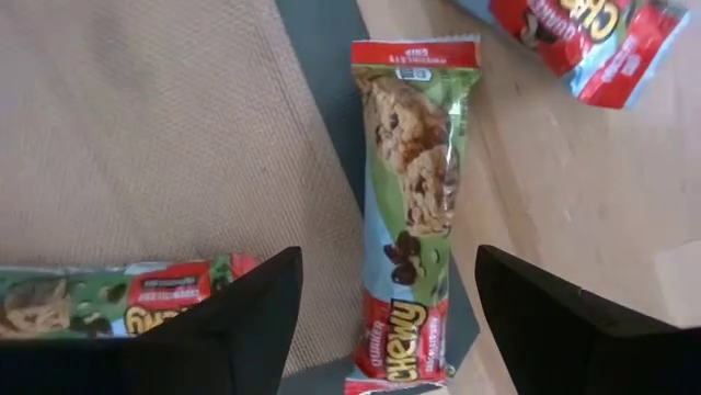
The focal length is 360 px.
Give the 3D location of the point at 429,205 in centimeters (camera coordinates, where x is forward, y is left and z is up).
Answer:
(11.2, -2.3, -0.2)

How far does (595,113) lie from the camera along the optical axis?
0.392 feet

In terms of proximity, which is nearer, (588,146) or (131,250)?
(588,146)

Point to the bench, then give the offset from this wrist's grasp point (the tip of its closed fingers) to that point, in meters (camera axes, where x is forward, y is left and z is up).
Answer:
(570,198), offset (0.016, -0.065, 0.019)

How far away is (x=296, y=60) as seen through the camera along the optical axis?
12.9 centimetres

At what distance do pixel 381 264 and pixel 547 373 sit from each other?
5.8 cm

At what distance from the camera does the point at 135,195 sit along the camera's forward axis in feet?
0.48

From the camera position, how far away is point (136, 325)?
0.445 feet

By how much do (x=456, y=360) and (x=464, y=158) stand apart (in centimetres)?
8.0

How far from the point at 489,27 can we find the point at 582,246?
8.4cm

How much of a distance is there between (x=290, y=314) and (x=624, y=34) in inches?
4.74

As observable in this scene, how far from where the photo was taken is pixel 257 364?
70 millimetres

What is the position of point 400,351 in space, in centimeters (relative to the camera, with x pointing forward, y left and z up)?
(12.2, -1.5, -5.2)

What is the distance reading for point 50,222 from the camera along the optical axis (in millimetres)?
154

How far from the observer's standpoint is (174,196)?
14.4 centimetres

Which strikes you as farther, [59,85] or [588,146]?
[59,85]

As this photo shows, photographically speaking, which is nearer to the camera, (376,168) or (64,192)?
(376,168)

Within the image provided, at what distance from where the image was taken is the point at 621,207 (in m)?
0.12
